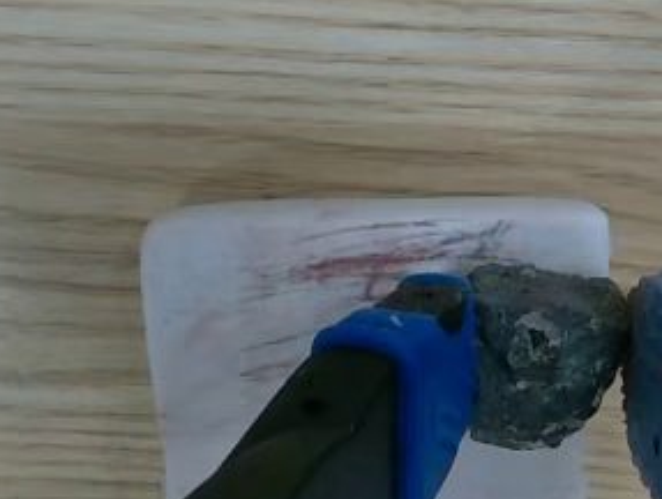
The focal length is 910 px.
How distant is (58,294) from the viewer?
13.9 cm

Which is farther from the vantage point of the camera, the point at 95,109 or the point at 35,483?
the point at 35,483

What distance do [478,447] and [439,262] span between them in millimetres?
30

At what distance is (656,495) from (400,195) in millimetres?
58

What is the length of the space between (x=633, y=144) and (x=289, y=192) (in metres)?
0.049

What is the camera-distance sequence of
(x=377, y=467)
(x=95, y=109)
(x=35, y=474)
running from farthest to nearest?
(x=35, y=474), (x=95, y=109), (x=377, y=467)

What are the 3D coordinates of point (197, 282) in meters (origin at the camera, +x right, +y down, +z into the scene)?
(-0.017, 0.005, 0.125)

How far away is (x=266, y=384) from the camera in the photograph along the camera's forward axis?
129 millimetres

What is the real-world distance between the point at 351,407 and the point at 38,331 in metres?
0.060

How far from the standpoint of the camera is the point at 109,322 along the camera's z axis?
0.141m

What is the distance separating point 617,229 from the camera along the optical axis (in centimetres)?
13.1

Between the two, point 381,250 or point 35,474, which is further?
point 35,474

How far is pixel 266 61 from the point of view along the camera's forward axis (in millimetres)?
126

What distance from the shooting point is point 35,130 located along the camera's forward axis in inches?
5.14

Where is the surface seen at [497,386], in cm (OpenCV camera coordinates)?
(2.5, 2.1, 13.5)

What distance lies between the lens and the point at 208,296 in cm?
12.5

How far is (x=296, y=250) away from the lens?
12.3 cm

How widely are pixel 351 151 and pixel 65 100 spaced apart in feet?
0.126

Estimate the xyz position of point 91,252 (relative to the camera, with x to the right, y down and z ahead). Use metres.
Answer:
(-0.034, 0.001, 0.137)

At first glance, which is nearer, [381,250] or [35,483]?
[381,250]

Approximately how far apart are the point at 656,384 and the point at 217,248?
6.4 cm

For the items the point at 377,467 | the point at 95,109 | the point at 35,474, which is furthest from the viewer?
the point at 35,474

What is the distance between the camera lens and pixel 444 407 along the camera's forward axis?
0.124 metres
